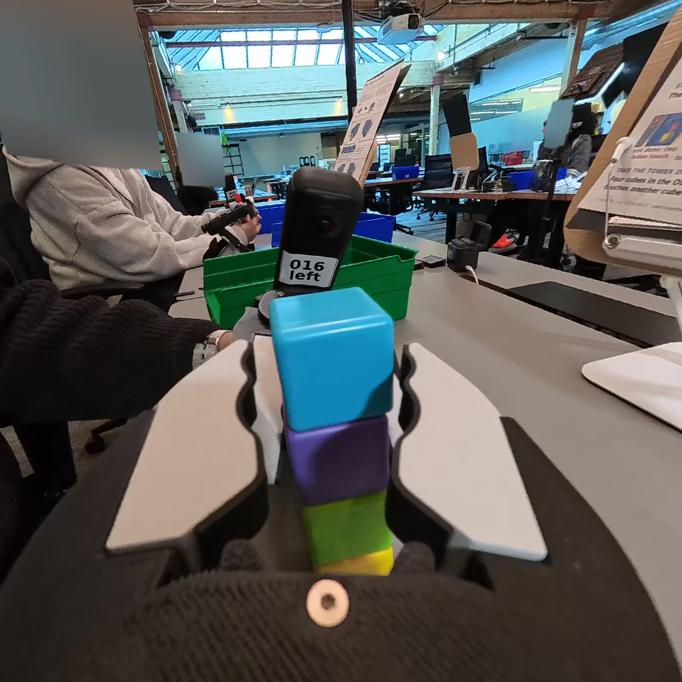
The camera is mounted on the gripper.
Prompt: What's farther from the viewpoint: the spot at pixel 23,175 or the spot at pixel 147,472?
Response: the spot at pixel 23,175

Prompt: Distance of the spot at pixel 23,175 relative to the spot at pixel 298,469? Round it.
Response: 105 cm

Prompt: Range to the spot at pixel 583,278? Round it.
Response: 66 cm

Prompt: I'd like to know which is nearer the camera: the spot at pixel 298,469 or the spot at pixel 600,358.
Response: the spot at pixel 298,469

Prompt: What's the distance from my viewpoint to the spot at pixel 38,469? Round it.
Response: 40 cm

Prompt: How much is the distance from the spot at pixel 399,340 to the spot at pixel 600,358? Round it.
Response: 23 cm

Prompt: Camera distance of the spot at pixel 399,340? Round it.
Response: 48 cm

